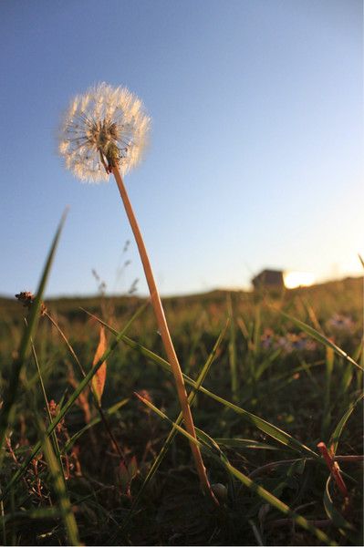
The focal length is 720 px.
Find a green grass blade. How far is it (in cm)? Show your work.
Position in the image: (219, 399)
Edges: (88, 312), (319, 458)
Apparent size = √((319 - 88)² + (458 - 312)²) = 273 px
Physical size ≈ 13.5 cm
Distance = focal length × physical size / apparent size = 720 × 13.5 / 273 = 35.6 cm
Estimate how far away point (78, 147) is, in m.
0.358
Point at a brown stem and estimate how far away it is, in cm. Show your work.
Position in the image: (163, 333)
Edges: (114, 166), (215, 500)
Apparent size = √((215 - 114)² + (500 - 166)²) = 349 px
Physical size ≈ 16.0 cm
Distance = focal length × physical size / apparent size = 720 × 16.0 / 349 = 33.0 cm
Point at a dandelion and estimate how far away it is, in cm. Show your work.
Position in the image: (118, 152)
Edges: (92, 90), (213, 499)
Apparent size = √((213 - 92)² + (499 - 90)²) = 427 px
Physical size ≈ 21.1 cm
Distance = focal length × physical size / apparent size = 720 × 21.1 / 427 = 35.6 cm
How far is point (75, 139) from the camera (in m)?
0.359
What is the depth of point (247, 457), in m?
0.427
